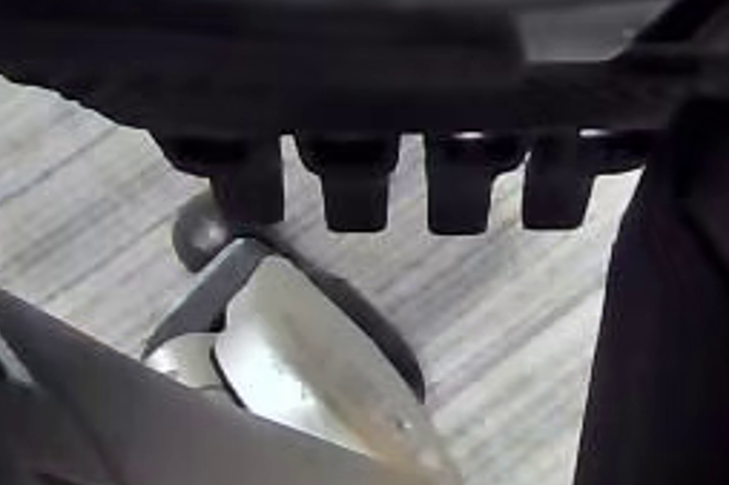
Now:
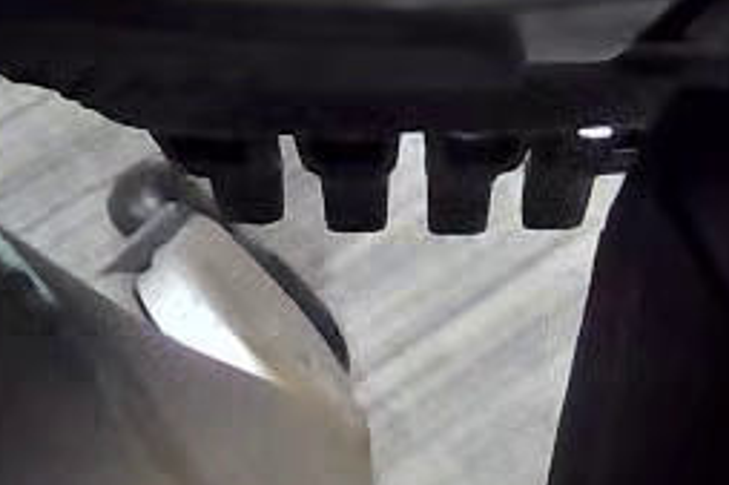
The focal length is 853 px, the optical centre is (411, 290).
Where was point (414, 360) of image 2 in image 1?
[495, 383]
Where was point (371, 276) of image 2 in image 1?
[444, 299]
